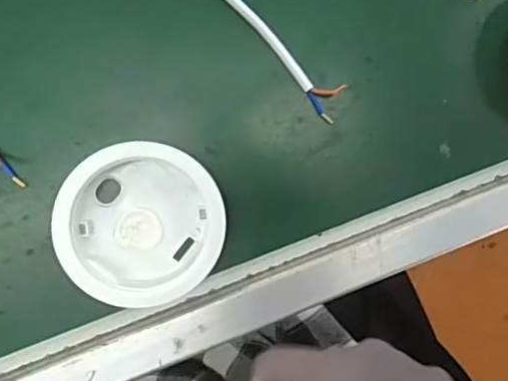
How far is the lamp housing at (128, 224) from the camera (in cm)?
26.6
